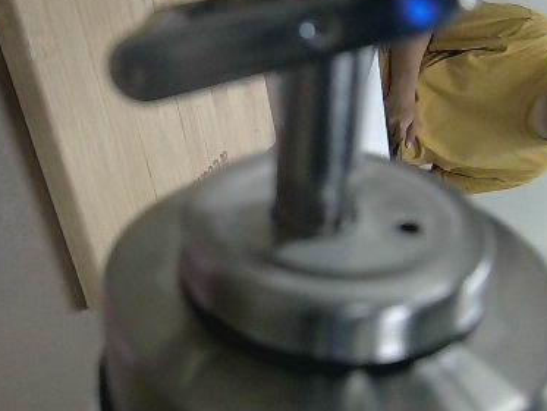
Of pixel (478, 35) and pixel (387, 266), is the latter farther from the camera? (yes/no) no
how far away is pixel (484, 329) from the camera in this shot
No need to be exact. 5 inches
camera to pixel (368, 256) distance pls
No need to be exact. 5 inches
